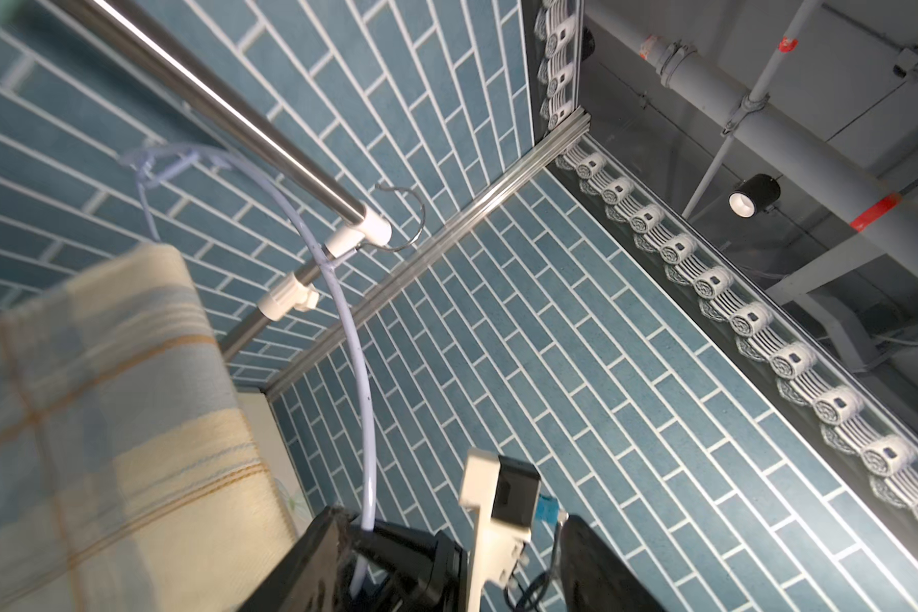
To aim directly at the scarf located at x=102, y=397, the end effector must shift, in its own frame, down.
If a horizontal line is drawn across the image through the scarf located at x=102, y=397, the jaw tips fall below it.
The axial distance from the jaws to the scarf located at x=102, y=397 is 4.6 inches.
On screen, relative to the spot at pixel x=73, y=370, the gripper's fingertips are lower.
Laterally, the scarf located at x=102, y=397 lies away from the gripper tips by 8.8 inches left.
